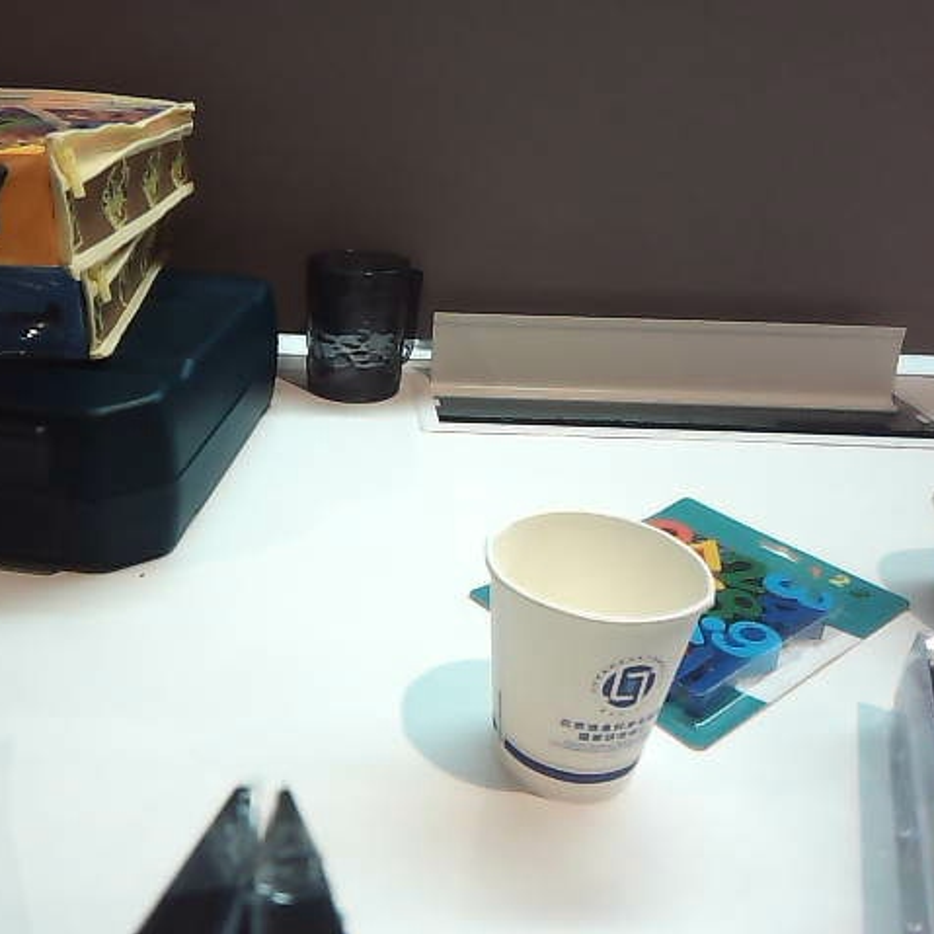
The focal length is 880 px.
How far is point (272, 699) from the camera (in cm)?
36.2
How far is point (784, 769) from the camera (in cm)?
33.6
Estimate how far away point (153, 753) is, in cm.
33.2
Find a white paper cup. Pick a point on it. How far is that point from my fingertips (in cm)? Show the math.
Where the fingertips would meet: at (259, 825), depth ≈ 9.5 cm
White paper cup: at (599, 595), depth ≈ 34.0 cm
Ahead = object depth − fingertip depth = 34.0 − 9.5 = 24.5 cm
Right of the fingertips ≈ 10.6 cm
Down from the fingertips ≈ 1.0 cm
Distance = √(ahead² + right² + down²) = √(24.5² + 10.6² + 1.0²) = 26.7 cm
